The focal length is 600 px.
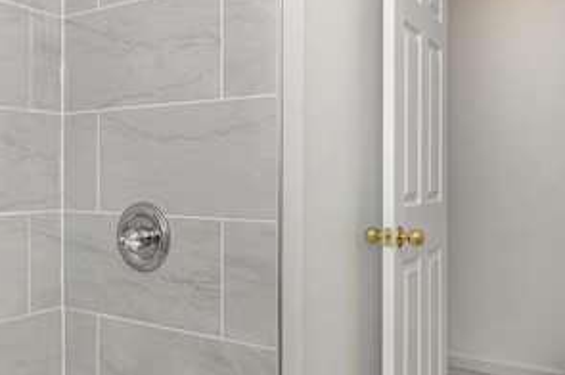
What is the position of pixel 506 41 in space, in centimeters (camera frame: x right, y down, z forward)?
(123, -83, 364)

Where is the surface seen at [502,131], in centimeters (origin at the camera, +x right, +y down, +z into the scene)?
(122, -33, 367)

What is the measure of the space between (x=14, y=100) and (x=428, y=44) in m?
1.47

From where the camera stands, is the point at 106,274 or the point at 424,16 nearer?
the point at 106,274

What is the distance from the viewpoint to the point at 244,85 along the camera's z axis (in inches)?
60.6

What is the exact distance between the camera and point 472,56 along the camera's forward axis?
373 cm

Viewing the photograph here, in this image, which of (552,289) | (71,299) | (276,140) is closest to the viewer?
(276,140)

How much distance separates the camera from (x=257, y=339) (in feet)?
5.10

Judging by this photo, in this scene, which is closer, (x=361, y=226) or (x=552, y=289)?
(x=361, y=226)

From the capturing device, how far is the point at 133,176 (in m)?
1.69

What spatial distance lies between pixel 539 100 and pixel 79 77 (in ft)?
8.88

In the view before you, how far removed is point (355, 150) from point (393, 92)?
0.79 feet

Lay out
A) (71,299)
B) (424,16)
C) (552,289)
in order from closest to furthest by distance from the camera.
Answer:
1. (71,299)
2. (424,16)
3. (552,289)

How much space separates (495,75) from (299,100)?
243 centimetres

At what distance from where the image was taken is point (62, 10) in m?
1.80

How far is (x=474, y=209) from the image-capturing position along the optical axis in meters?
3.77

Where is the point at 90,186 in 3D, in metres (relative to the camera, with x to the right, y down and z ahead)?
(-0.59, 0.00, 1.77)

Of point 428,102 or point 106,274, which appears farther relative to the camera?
point 428,102

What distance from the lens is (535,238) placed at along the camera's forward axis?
3638 millimetres

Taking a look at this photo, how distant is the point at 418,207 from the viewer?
2.16 meters

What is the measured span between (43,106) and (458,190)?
8.88ft

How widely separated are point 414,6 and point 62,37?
117 centimetres

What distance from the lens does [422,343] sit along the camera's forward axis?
2283 millimetres
